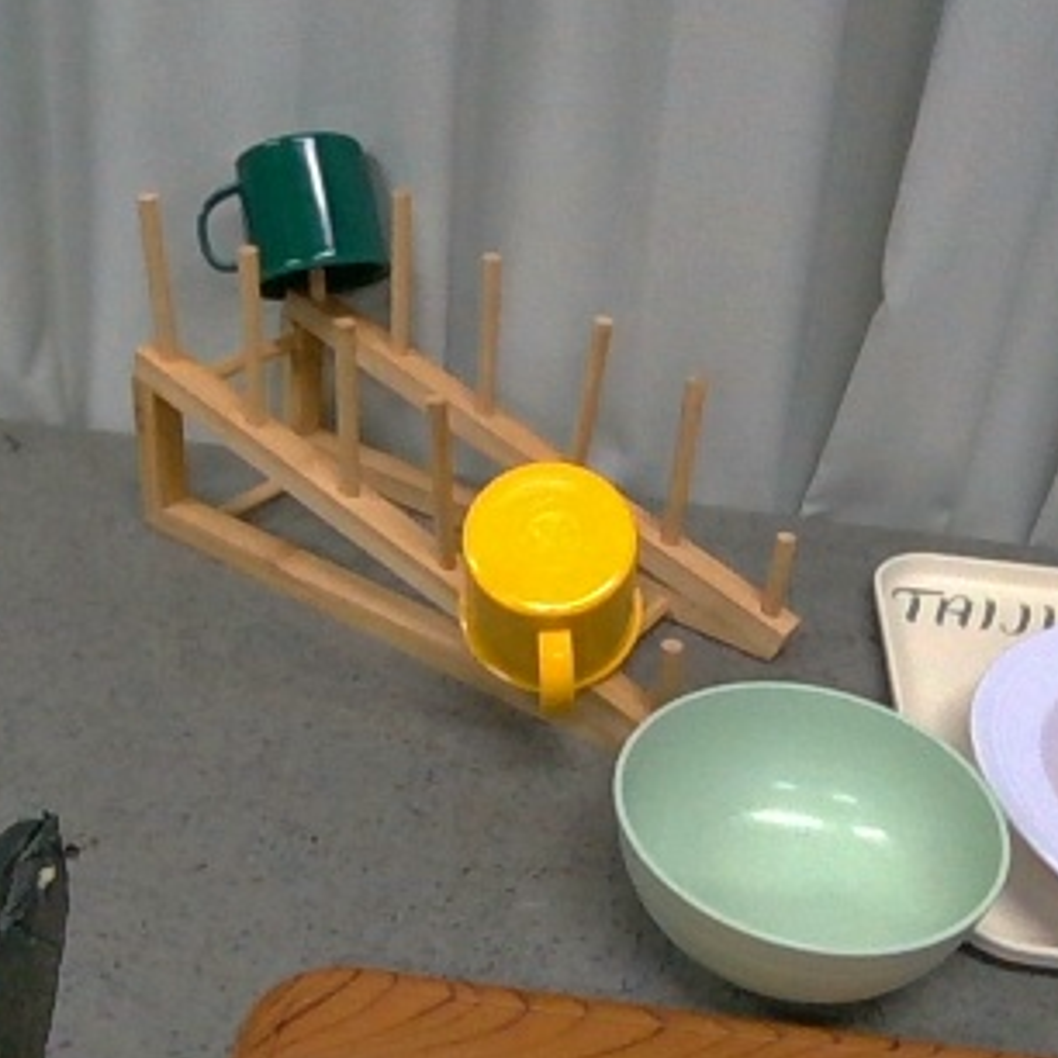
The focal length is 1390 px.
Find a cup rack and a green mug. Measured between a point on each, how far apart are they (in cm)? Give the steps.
Cup rack: pixel (350, 482), depth ≈ 63.8 cm
Green mug: pixel (305, 188), depth ≈ 69.1 cm
Offset in the image plane ≈ 15.6 cm
Depth offset = 69.1 − 63.8 = 5.3 cm
Total distance = √(offset in the image plane² + depth offset²) = √(15.6² + 5.3²) = 16.5 cm
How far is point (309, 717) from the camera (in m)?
0.601
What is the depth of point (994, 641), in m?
0.678
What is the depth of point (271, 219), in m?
0.698
